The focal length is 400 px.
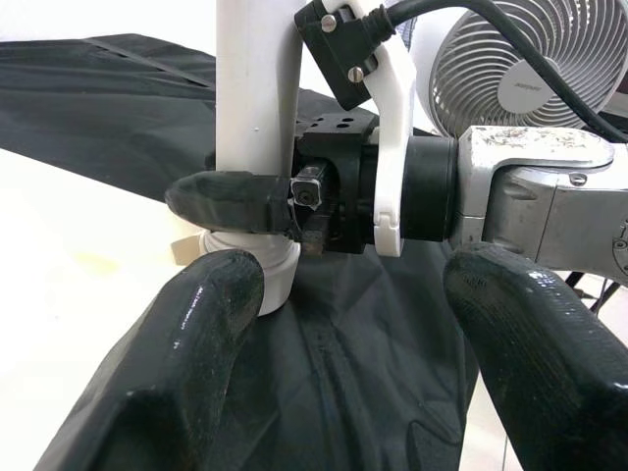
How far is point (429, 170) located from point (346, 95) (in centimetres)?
4.0

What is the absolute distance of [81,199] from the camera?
0.232m

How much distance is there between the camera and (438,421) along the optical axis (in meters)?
0.174

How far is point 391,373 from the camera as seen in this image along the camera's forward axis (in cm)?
19.0

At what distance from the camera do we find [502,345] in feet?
0.240

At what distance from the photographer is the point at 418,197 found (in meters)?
0.146

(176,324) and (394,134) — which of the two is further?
(394,134)

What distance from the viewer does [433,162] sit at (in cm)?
14.5

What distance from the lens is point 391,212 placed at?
0.140 metres

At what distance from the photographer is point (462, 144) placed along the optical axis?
14.8cm

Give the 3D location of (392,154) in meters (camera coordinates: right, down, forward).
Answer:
(0.025, -0.028, 0.137)

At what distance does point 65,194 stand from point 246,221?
0.495 ft

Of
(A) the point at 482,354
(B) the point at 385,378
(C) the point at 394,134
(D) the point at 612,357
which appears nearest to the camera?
(D) the point at 612,357

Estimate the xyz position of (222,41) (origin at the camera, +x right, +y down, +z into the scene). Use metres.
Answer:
(-0.035, -0.070, 0.142)

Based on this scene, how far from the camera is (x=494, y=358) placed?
7.6cm

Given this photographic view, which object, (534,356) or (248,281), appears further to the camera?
(248,281)

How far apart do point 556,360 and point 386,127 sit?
0.096 metres

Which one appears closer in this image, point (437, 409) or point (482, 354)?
point (482, 354)

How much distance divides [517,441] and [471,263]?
0.112 feet

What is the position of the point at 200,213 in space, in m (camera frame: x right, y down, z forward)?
(-0.046, -0.008, 0.153)

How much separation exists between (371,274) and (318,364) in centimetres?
7.2

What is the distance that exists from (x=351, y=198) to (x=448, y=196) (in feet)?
0.116

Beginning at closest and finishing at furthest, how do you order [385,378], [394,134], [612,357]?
[612,357] < [394,134] < [385,378]
